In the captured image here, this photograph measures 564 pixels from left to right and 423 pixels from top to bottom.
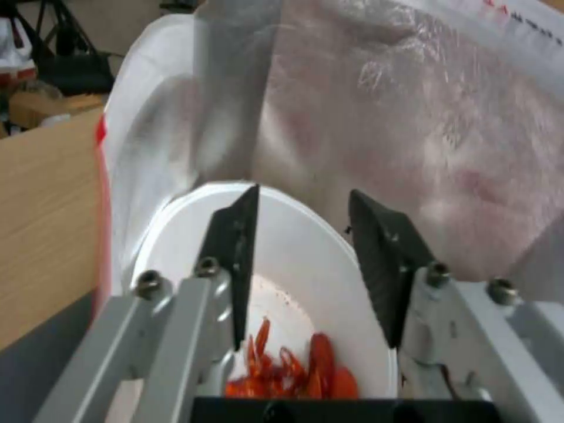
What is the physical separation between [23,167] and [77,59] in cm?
151.6

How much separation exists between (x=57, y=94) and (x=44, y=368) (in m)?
1.44

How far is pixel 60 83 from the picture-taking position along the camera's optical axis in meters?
1.49

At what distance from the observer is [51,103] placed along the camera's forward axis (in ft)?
4.31

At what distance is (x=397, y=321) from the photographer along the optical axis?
91 millimetres

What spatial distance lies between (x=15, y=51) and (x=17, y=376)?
5.039 feet

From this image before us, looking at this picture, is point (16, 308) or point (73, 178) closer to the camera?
point (16, 308)

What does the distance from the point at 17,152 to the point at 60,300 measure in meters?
0.23

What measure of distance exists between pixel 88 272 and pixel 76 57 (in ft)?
5.56

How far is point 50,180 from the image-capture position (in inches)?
17.06

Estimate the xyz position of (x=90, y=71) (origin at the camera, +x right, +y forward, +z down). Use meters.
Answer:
(-1.065, 1.567, -0.591)

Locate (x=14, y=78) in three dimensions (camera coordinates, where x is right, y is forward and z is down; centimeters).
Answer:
(-118.9, 125.0, -44.8)

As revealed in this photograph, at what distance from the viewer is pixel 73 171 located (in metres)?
0.45

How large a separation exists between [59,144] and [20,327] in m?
0.25

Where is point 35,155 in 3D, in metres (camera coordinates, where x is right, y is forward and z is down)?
(-0.395, 0.450, -0.068)

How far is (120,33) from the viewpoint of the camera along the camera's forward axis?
210.7 cm

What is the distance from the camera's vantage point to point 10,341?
1.041 ft

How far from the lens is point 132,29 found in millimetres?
2175

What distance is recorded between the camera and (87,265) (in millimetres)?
379

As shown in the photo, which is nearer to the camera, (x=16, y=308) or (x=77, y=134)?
(x=16, y=308)
